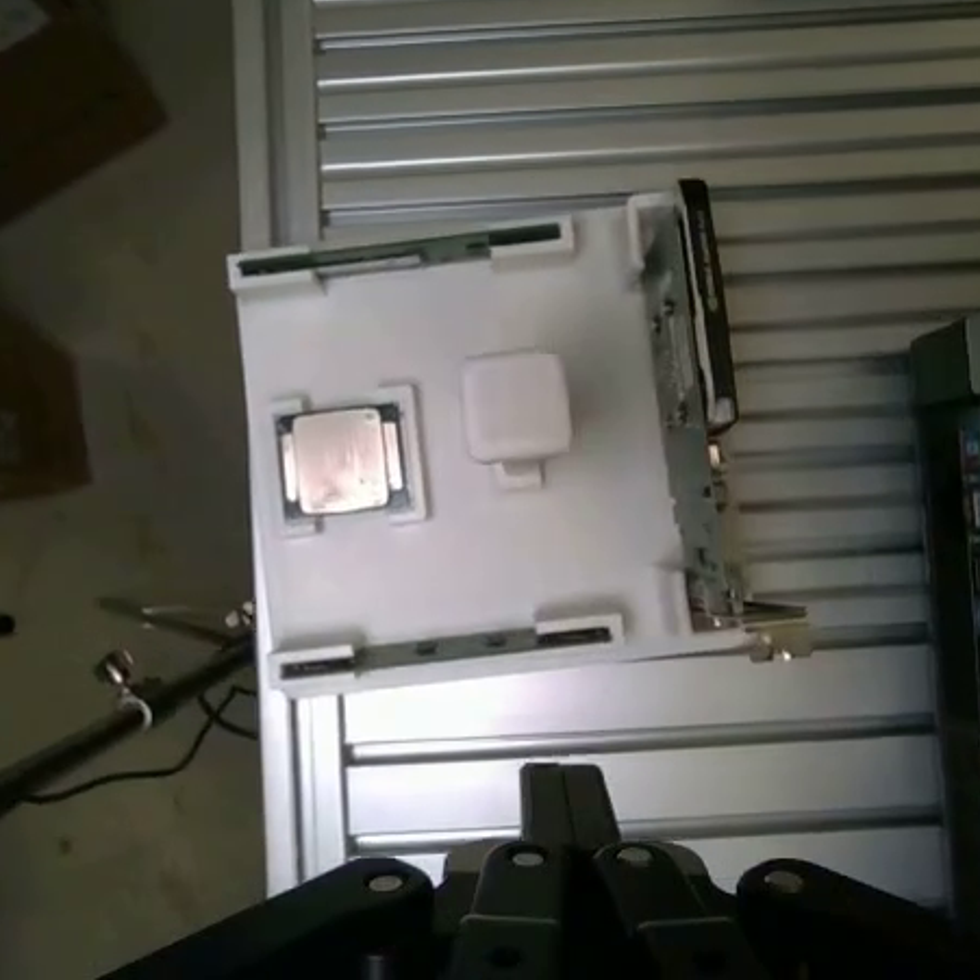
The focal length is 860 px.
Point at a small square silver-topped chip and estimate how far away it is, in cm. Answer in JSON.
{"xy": [337, 463], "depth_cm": 35.8}
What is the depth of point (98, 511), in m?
1.24
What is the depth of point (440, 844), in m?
0.37
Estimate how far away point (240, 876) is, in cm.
119.8
